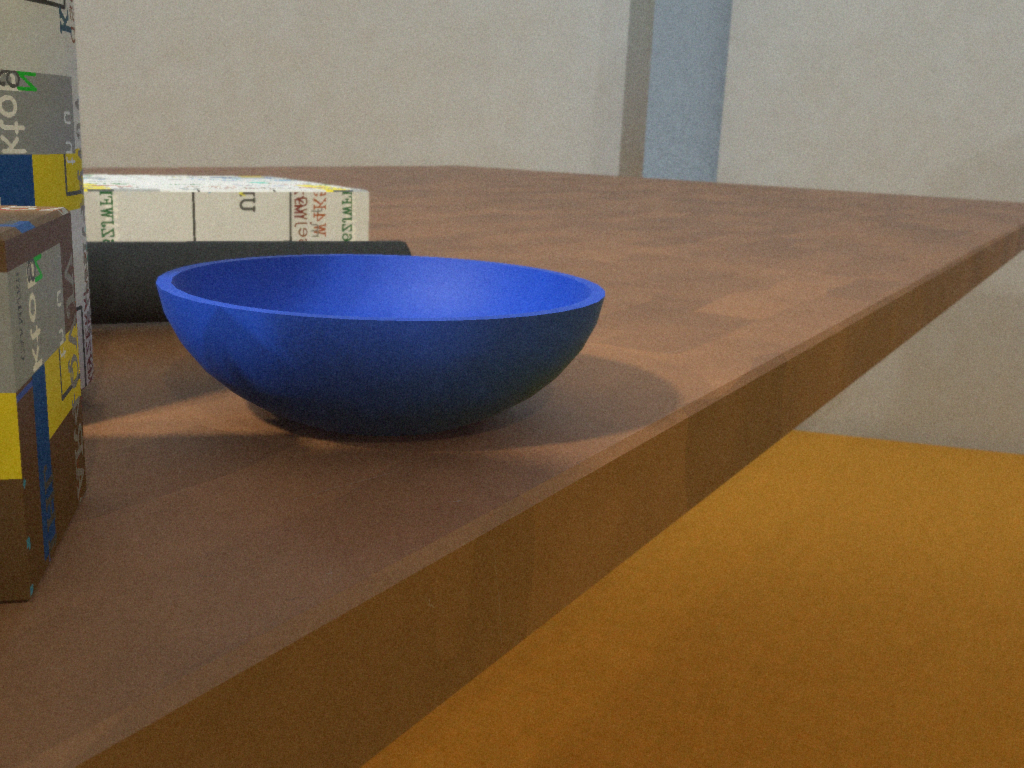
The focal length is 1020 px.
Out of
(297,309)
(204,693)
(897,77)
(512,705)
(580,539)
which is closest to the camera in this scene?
(204,693)

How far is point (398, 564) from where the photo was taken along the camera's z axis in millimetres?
152

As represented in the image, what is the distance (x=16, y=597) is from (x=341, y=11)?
2829mm

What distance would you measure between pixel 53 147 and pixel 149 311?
0.113 m

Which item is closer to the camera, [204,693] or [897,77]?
[204,693]

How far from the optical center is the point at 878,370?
2.603m

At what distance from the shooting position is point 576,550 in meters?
0.203

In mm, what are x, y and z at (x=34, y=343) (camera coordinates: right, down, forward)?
(-64, -5, 137)

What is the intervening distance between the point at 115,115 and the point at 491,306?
3.038m

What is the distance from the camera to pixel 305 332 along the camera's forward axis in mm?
183

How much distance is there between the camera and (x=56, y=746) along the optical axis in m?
0.104

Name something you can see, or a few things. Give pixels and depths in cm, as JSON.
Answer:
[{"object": "bowl", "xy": [380, 353], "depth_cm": 18.4}]

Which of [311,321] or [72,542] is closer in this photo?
[72,542]

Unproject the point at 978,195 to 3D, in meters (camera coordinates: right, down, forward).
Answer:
(1.119, -0.452, 2.456)

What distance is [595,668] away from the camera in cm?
143.6

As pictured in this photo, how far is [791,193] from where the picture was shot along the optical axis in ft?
4.567

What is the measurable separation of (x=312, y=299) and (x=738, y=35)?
2471 mm

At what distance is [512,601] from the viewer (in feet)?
0.600
